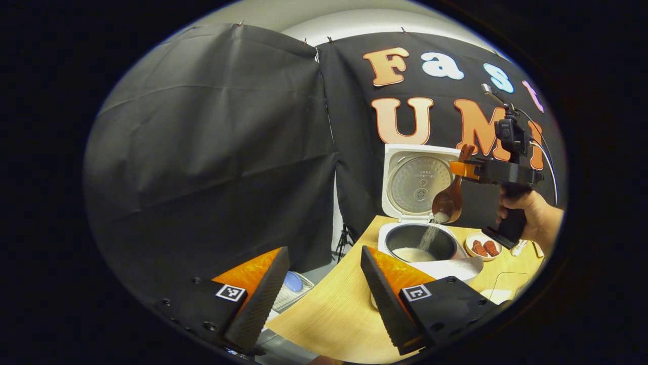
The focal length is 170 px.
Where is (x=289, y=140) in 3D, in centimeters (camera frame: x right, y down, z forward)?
(-16.0, -24.2, 72.4)

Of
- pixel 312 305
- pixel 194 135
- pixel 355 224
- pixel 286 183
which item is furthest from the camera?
pixel 355 224

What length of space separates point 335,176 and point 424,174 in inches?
29.10

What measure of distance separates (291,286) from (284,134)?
116.7cm

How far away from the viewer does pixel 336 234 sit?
131.8cm

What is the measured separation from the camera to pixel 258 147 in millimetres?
587

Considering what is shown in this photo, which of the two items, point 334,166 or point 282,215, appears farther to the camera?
point 334,166

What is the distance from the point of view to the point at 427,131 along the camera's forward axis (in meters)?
0.65

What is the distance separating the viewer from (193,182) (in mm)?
405

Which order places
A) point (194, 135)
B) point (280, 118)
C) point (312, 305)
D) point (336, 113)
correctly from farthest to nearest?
1. point (336, 113)
2. point (280, 118)
3. point (194, 135)
4. point (312, 305)

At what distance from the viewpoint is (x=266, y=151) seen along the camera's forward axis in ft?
2.05

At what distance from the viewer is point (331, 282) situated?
406 millimetres

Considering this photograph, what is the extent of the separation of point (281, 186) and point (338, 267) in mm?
466

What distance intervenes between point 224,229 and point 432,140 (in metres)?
1.03

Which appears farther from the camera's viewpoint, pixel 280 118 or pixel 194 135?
pixel 280 118

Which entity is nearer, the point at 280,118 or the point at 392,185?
the point at 392,185

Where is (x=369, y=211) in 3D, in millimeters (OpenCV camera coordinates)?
(319, 198, 1080)

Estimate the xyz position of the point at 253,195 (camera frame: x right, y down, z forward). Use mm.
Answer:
(-284, 45, 609)

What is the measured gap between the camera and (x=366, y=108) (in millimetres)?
851

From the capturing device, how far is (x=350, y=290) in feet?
1.19

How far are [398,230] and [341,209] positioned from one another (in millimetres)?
755

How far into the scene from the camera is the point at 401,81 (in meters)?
0.64

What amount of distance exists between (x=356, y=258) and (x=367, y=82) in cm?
105.8
